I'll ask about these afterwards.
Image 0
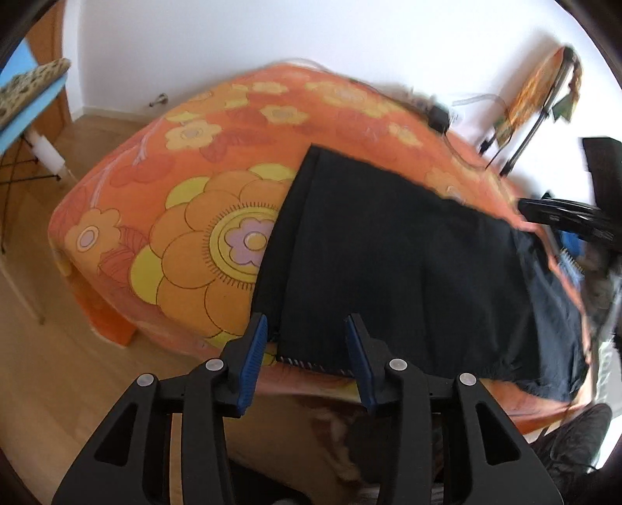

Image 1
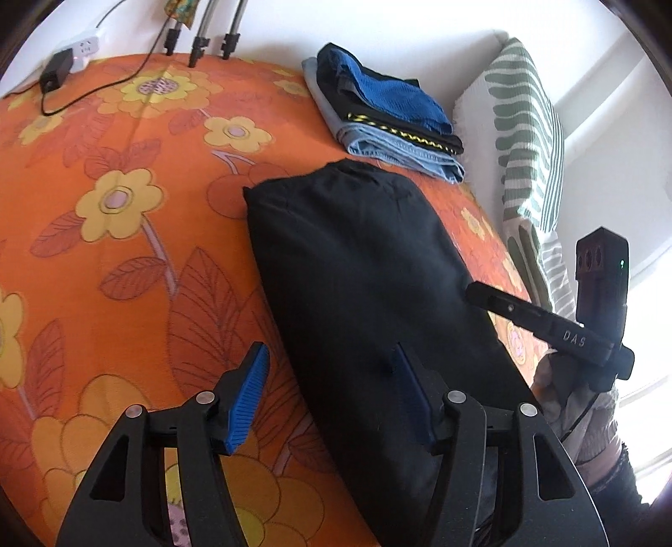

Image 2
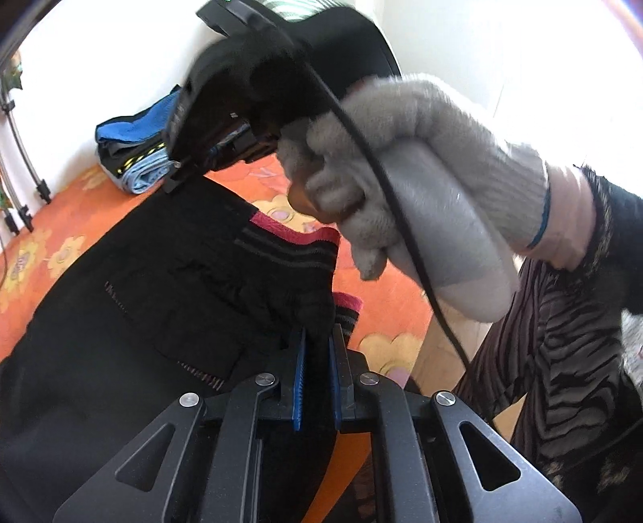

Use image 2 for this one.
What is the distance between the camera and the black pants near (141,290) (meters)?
0.147

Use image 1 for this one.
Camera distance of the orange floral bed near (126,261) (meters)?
0.114

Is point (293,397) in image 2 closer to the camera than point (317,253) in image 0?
yes

